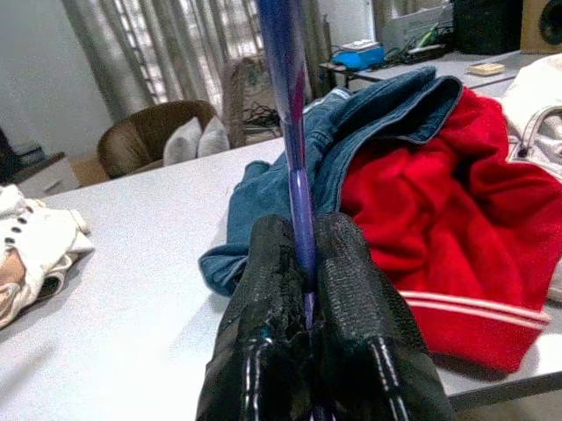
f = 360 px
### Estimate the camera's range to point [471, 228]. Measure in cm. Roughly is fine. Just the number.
27

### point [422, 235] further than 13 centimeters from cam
Yes.

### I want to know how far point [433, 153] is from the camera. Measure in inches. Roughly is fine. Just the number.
12

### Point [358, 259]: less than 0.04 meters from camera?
No.

